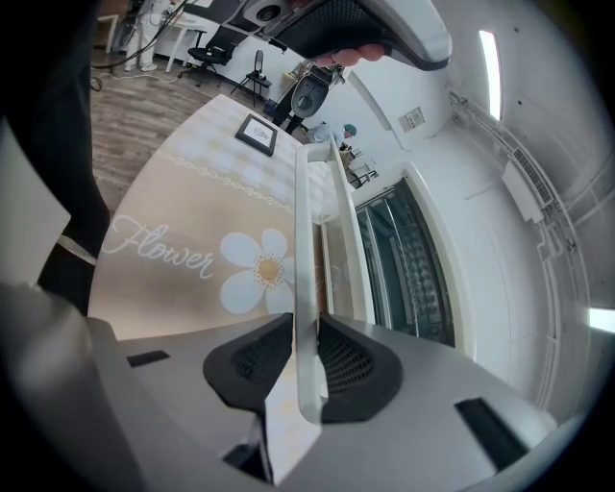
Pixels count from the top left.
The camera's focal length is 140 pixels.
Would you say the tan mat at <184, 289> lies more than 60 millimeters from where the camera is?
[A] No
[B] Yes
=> [B]
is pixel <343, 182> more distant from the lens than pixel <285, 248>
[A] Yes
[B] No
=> [B]
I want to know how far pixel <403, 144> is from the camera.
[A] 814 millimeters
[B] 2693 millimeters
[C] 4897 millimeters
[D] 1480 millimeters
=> [B]
